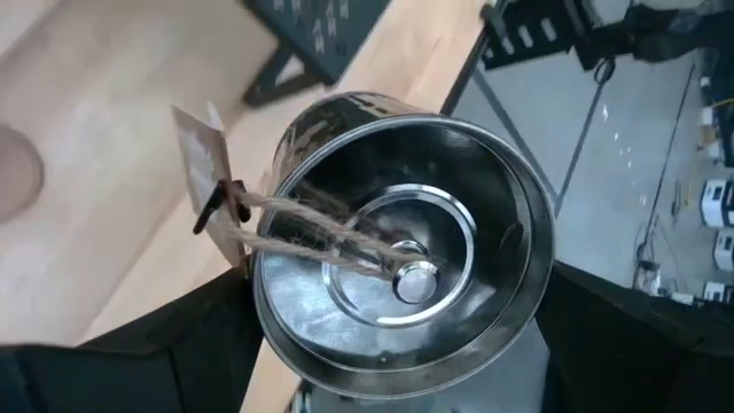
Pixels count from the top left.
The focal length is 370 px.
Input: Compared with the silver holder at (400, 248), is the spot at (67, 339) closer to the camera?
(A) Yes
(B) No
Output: B
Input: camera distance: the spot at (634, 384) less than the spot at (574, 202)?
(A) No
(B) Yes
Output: B
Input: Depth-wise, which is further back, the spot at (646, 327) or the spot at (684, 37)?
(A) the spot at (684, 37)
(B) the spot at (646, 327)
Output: A
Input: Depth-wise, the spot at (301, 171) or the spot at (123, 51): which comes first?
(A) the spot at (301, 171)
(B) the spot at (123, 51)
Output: A
